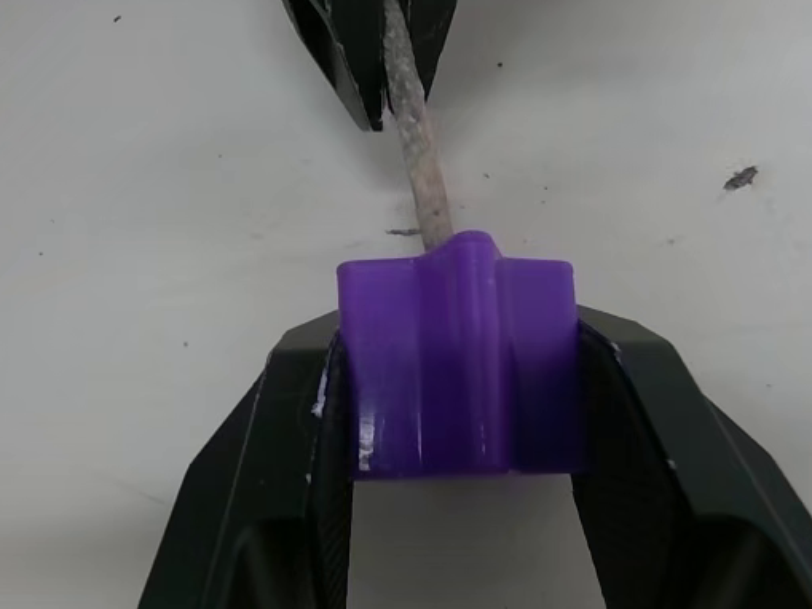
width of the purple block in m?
0.029 m
